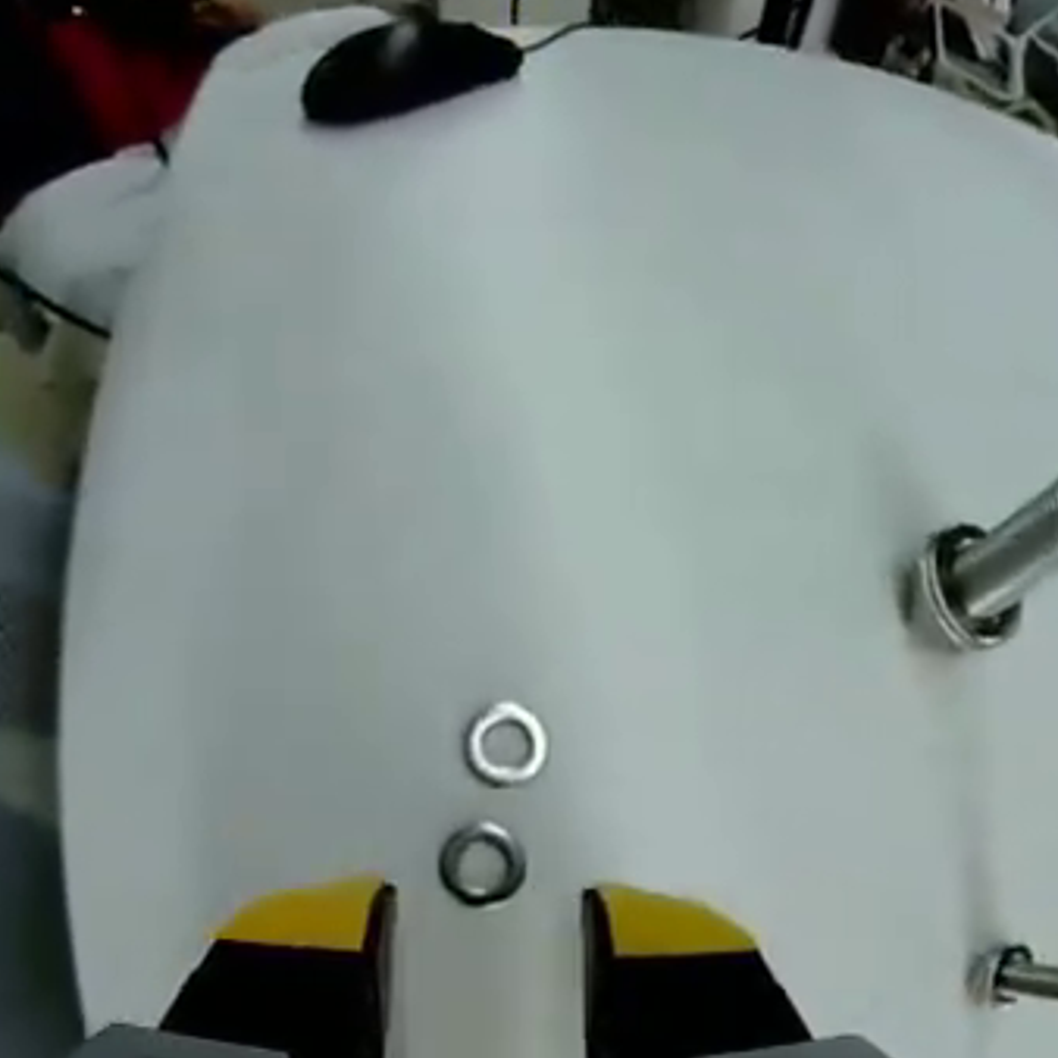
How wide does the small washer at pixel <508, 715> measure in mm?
18

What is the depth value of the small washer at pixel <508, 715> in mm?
150

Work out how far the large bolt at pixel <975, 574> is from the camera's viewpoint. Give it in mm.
127

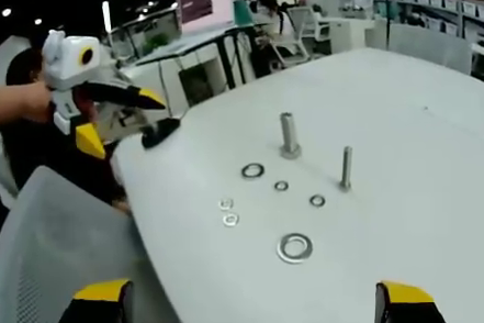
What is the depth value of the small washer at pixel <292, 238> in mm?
238

